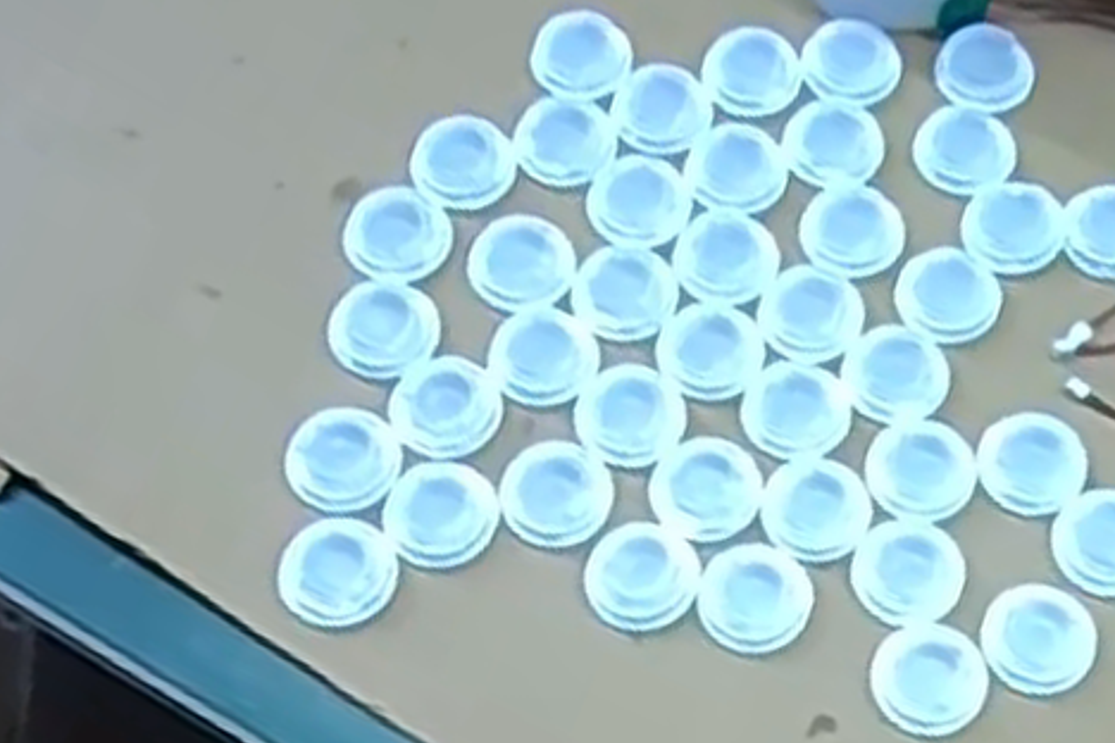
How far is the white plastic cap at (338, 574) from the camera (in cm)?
35.4
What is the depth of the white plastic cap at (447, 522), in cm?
36.0
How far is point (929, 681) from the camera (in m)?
0.35
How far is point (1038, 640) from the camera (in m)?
0.35
